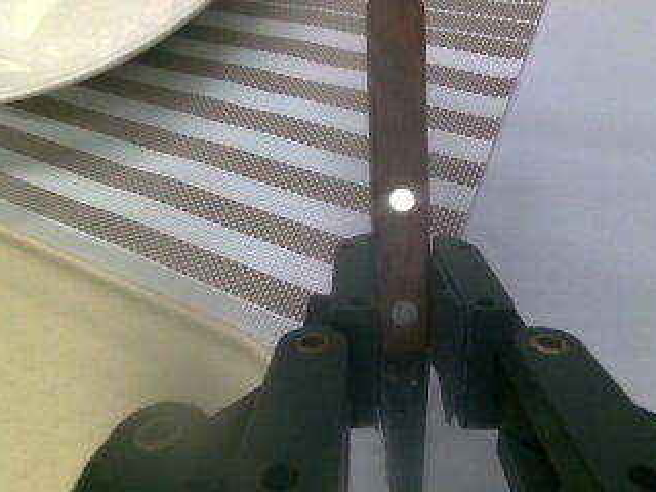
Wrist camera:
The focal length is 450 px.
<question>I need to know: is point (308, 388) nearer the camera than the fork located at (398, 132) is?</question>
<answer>Yes.</answer>
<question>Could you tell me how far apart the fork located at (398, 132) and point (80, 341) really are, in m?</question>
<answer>0.132</answer>
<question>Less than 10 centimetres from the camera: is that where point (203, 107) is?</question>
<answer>No.</answer>
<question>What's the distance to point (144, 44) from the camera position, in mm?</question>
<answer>177</answer>
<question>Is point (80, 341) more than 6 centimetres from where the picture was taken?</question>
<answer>Yes.</answer>
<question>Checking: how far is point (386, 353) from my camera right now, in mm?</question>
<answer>83</answer>
